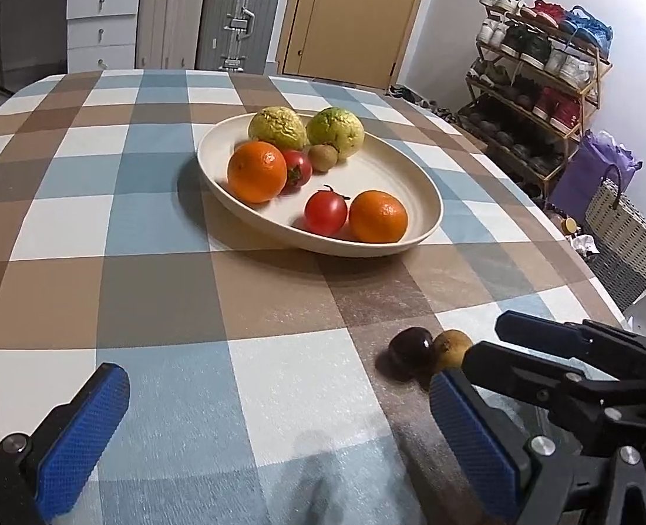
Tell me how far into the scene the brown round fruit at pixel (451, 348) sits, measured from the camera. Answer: 17.7 centimeters.
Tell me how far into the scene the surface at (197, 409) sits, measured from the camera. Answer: 14.1 centimeters.
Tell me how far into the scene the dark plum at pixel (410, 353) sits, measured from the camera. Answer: 17.7 centimeters.
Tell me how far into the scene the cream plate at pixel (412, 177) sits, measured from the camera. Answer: 32.2 centimeters.
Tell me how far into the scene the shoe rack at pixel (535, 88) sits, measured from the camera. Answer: 134.5 centimeters.
